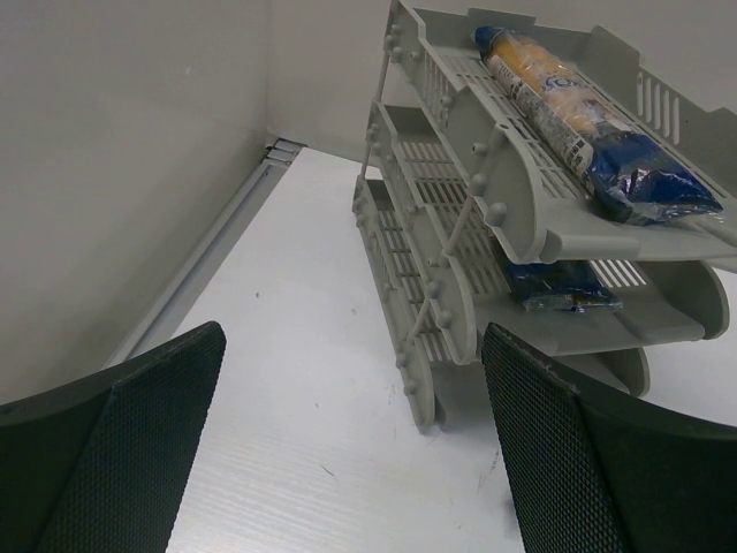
Question: depth from camera for the shelf at (419,383)
Answer: 39.4 centimeters

Question: Tell me if the metal rail at (220,259) is nearer to the camera than 30 centimeters. Yes or no?
Answer: no

Question: Who is nearer to the camera, pixel (347,128) or pixel (192,457)?
Answer: pixel (192,457)

Question: does pixel (317,93) sit further than 30 centimeters away from the lens
Yes or no?
Answer: yes

Question: Which object lies further away from the lens, pixel (121,35) or pixel (514,20)?
Answer: pixel (514,20)

Question: what is distance of pixel (401,174) to the camera
Answer: 43.1 centimeters

Question: How far is pixel (374,105) from where the picture was taken?
Answer: 49.4 centimeters

Question: The shelf at (419,383) is how far from the metal rail at (220,259)?
Answer: 26.2 centimeters

